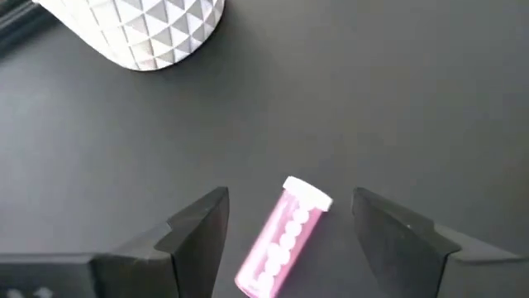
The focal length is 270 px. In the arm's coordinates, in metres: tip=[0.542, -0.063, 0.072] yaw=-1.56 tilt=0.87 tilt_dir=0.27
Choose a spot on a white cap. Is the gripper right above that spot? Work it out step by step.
White cap: pixel (307, 194)
Going straight down, the gripper lands at: (305, 217)
Gap right in the image ≈ 0.002 m
Gap up in the image ≈ 0.010 m
Image right, in the arm's axes = (cos(yaw), sin(yaw)) = (cos(-1.56), sin(-1.56)) = (0.011, -1.000)
Image up, in the arm's axes = (-sin(yaw), cos(yaw)) = (1.000, 0.011)
Move = gap right * image right + gap up * image up = 0.002 * (0.011, -1.000) + 0.010 * (1.000, 0.011) = (0.010, -0.002) m
New position = tip + move = (0.542, -0.063) + (0.010, -0.002) = (0.552, -0.065) m
Distance to move = sqrt(0.010^2 + (-0.002)^2) = 0.010 m
Lined up (within 0.02 m)? 0.010 < 0.02, so yes
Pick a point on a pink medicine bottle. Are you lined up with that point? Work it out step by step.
Pink medicine bottle: pixel (284, 240)
Going straight down, the gripper lands at: (305, 217)
Gap right in the image ≈ -0.012 m
Gap up in the image ≈ -0.011 m
Image right, in the arm's axes = (cos(yaw), sin(yaw)) = (cos(-1.56), sin(-1.56)) = (0.011, -1.000)
Image up, in the arm's axes = (-sin(yaw), cos(yaw)) = (1.000, 0.011)
Move = gap right * image right + gap up * image up = -0.012 * (0.011, -1.000) + (-0.011) * (1.000, 0.011) = (-0.011, 0.012) m
New position = tip + move = (0.542, -0.063) + (-0.011, 0.012) = (0.531, -0.051) m
Distance to move = sqrt((-0.011)^2 + 0.012^2) = 0.016 m
Lined up (within 0.02 m)? 0.016 < 0.02, so yes
